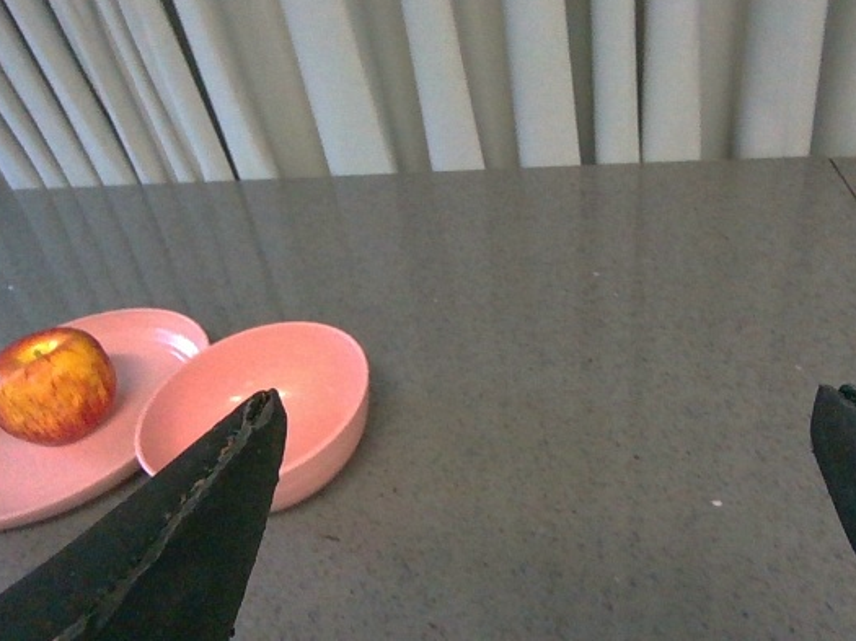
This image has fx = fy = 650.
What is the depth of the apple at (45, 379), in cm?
41.4
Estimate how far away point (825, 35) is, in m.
0.64
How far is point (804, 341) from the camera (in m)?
0.45
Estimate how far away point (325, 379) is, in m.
0.42
